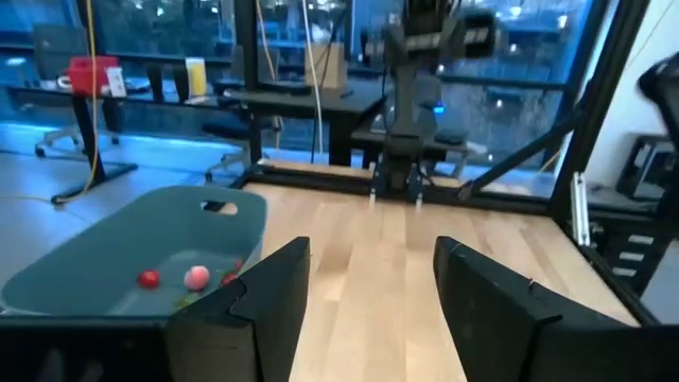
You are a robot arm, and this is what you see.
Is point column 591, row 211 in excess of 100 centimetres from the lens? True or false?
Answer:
false
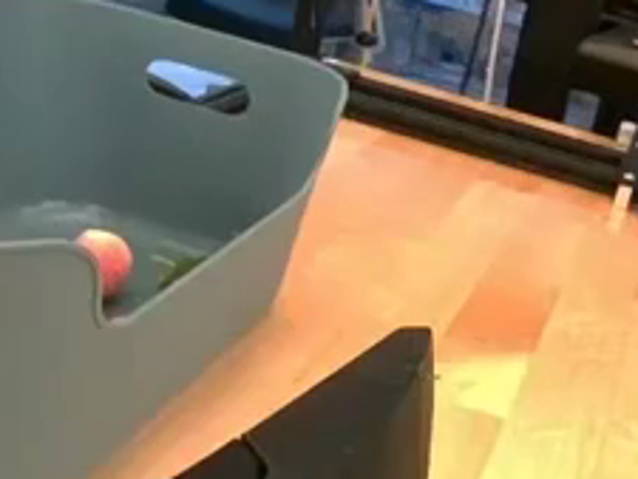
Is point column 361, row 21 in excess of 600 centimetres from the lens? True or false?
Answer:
false
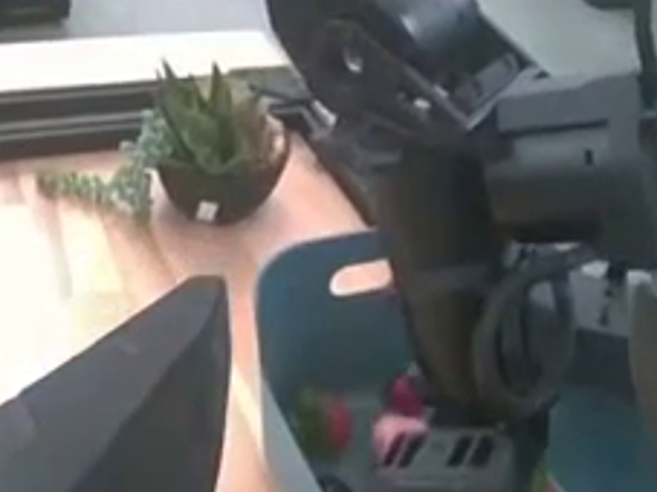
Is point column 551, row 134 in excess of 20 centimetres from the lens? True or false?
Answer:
true
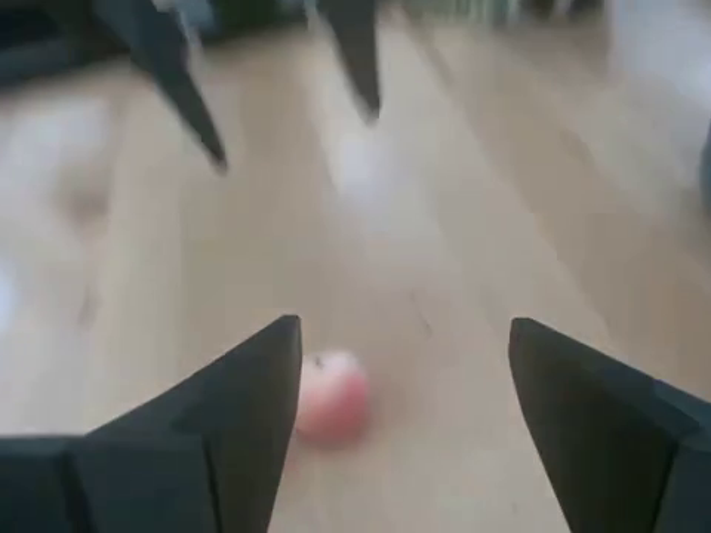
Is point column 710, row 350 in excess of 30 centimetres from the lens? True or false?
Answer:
false
